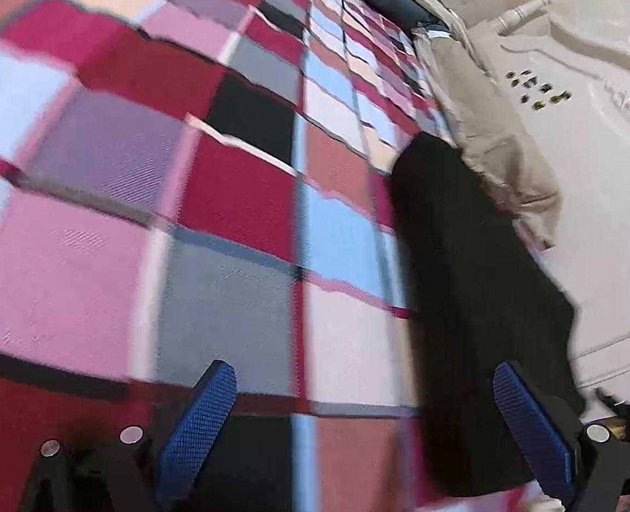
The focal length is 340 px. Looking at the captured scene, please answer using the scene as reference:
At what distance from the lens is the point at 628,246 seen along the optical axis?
500mm

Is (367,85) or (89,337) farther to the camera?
(367,85)

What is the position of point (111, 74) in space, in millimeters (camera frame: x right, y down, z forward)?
(-103, -88, 124)

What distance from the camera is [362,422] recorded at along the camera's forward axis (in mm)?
142

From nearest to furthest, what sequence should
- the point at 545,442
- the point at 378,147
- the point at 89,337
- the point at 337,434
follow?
1. the point at 545,442
2. the point at 89,337
3. the point at 337,434
4. the point at 378,147

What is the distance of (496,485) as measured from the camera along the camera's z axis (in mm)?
134

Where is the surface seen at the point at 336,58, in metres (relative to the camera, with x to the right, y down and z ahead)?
(0.017, -0.220, 0.329)

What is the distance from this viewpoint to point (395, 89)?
1.429 ft

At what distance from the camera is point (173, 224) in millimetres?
122

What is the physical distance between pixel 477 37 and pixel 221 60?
4.703 feet

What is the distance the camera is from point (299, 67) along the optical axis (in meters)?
0.252

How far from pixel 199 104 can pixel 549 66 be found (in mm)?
1186

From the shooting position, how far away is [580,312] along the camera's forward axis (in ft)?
1.843

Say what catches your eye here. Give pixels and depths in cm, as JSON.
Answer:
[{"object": "tan pillow", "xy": [501, 140], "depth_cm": 46.1}, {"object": "white carved headboard", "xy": [626, 188], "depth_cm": 52.6}]

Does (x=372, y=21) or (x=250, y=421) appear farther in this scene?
(x=372, y=21)

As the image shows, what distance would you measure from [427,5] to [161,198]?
912 millimetres

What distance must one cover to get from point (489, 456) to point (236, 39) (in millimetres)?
317

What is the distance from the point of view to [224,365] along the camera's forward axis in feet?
0.324
